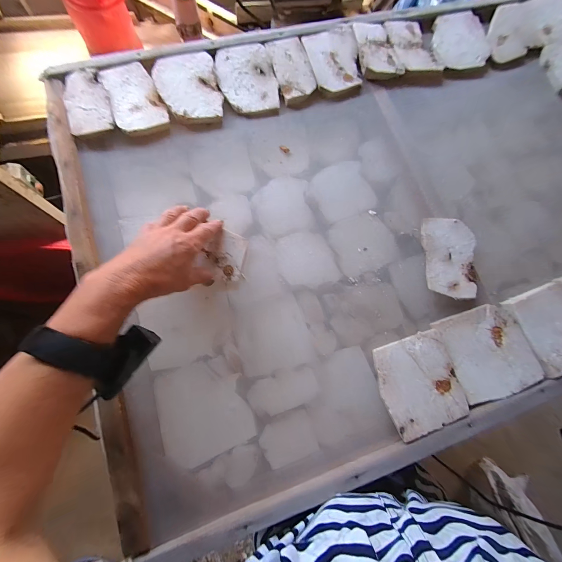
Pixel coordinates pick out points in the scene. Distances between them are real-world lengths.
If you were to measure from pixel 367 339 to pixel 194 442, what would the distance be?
0.279 m

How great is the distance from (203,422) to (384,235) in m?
0.374

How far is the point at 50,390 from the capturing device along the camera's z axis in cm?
19.0

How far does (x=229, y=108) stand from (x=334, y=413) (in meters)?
0.492

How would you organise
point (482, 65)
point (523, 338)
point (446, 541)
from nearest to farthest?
point (446, 541) < point (523, 338) < point (482, 65)

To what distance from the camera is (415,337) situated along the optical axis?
32.9cm

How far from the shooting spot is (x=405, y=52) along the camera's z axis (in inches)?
17.51

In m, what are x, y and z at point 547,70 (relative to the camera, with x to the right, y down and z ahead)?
(0.501, -0.397, 0.473)

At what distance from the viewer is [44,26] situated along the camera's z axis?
2.451ft

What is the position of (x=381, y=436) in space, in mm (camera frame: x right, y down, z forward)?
(127, 197, 317)

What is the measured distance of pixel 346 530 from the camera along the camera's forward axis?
210mm

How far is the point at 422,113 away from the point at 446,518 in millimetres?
567

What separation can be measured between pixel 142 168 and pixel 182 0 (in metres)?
0.582

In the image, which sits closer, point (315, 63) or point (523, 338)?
point (523, 338)

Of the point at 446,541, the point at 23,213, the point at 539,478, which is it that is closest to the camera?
the point at 446,541

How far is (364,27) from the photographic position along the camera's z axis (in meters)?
0.442

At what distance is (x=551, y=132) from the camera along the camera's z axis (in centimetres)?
47.0

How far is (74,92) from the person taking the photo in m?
0.367

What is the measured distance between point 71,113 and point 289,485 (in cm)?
58.8

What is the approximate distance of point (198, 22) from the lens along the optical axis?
672mm

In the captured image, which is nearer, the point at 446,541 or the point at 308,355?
the point at 446,541

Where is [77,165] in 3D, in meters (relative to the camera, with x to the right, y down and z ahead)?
(-0.283, -0.161, 0.349)

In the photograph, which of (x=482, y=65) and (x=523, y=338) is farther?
(x=482, y=65)
